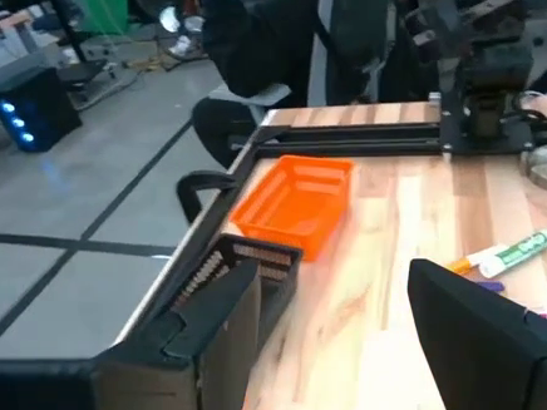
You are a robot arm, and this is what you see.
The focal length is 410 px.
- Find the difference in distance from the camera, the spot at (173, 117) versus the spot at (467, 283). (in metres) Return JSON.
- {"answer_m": 3.19}
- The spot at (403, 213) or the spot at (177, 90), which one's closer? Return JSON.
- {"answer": "spot at (403, 213)"}
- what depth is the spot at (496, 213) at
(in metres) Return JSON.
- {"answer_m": 0.48}
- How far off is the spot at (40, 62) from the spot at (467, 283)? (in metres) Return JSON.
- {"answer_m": 4.20}
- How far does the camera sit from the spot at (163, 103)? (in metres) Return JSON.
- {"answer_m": 3.56}
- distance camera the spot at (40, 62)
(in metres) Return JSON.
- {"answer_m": 3.57}
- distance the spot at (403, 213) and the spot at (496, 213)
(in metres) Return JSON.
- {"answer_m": 0.11}
